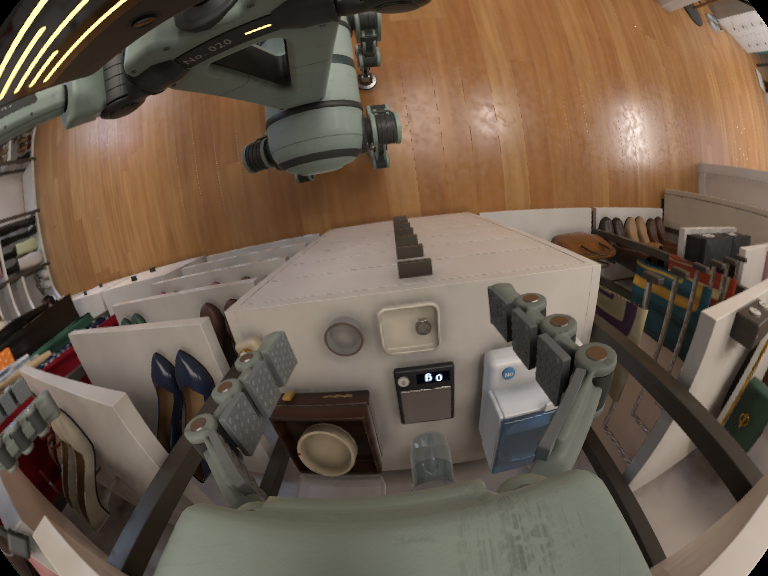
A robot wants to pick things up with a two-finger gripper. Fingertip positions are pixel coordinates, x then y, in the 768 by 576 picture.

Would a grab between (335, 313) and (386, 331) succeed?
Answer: No

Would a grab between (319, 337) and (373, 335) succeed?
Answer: Yes

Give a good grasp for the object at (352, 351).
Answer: [[319, 326], [370, 341]]

